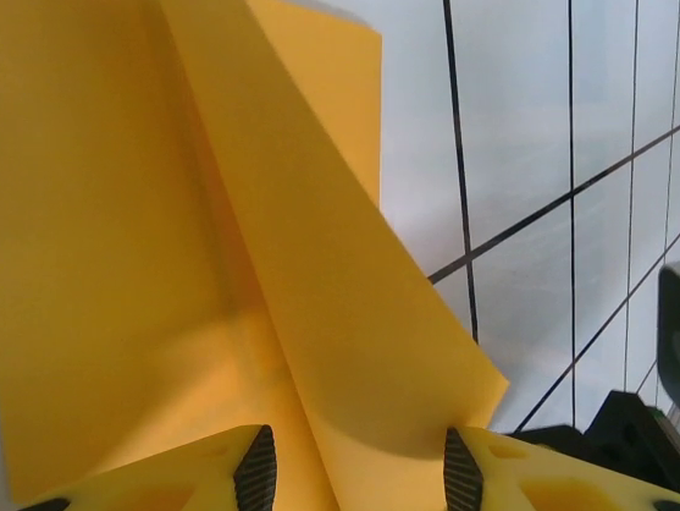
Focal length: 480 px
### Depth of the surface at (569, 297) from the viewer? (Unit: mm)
258

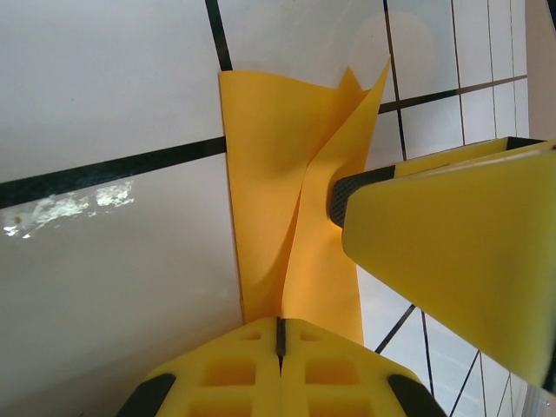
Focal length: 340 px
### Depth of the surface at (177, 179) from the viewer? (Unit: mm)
78

